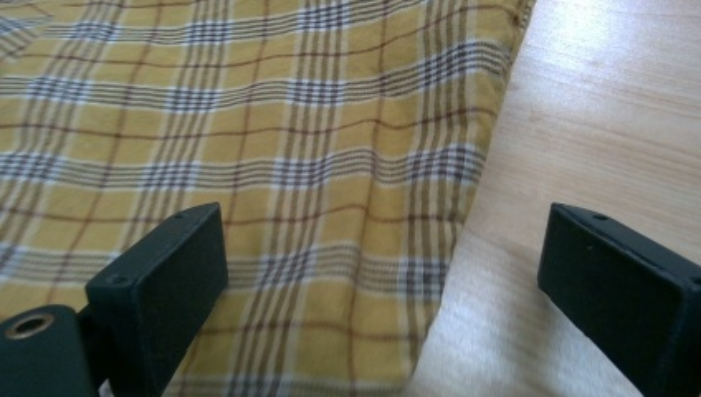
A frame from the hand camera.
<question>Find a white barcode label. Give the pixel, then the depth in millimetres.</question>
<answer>no white barcode label visible</answer>
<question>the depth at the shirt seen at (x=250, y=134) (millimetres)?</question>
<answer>around 129mm</answer>
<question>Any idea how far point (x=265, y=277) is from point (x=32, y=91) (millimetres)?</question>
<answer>around 116mm</answer>
